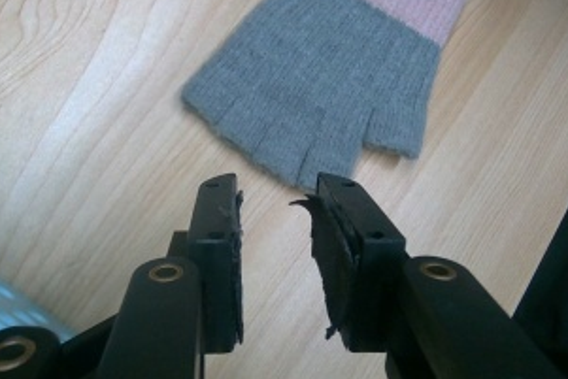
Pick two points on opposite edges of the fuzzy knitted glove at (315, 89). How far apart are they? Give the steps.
Physical size ≈ 12.5 cm
Endpoints: (183, 89), (429, 89)
Apparent size = 429 - 183 = 246 px
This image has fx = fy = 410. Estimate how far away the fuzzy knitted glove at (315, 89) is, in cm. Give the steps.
Distance from the camera = focal length * physical size / apparent size = 410 * 12.5 / 246 = 20.8 cm
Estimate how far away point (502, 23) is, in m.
0.241
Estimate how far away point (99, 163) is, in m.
0.184
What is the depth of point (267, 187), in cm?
19.7
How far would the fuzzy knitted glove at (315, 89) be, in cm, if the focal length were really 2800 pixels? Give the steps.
Distance from the camera = focal length * physical size / apparent size = 2800 * 12.5 / 246 = 142.3 cm
